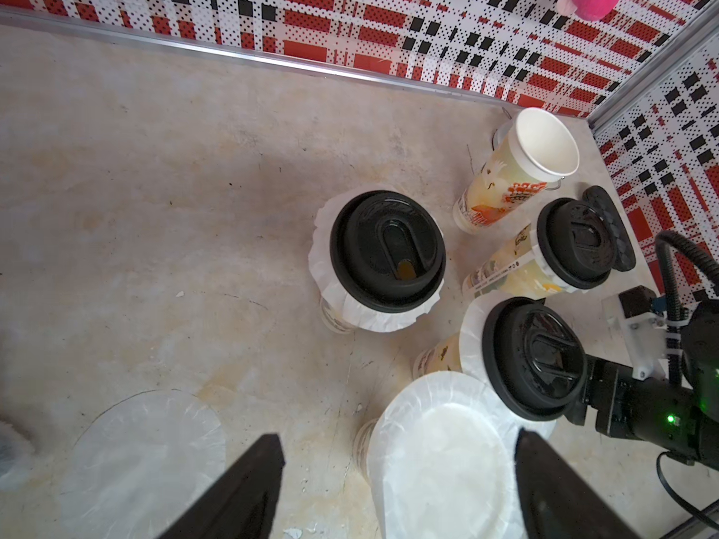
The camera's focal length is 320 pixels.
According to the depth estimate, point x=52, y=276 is 0.340m from the camera.
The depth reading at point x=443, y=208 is 0.487m.
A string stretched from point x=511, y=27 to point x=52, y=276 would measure 0.711m.
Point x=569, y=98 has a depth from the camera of 0.664m.
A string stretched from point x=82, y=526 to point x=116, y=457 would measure 0.046m.
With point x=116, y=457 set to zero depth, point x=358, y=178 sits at 0.162m.
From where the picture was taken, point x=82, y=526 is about 0.286m away.
